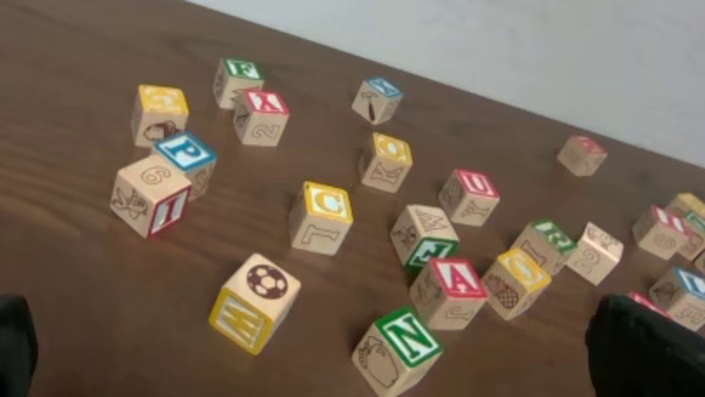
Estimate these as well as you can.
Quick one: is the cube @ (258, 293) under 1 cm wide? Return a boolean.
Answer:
false
